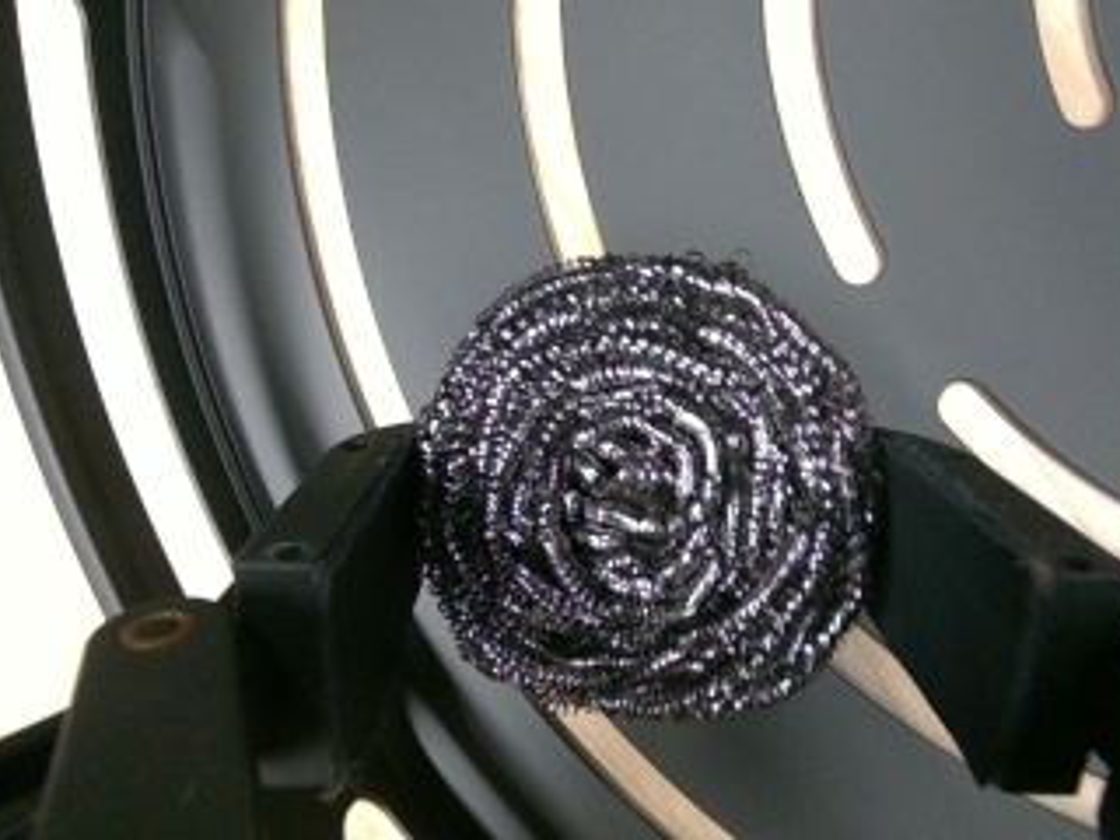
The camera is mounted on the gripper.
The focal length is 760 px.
Give your best guess for how wide the round steel-wool scourer at <645, 428> is.
Answer: That'd be about 1.9 in.
What distance separates the round steel-wool scourer at <645, 428> from the camera?
Answer: Looks like 3.0 in.
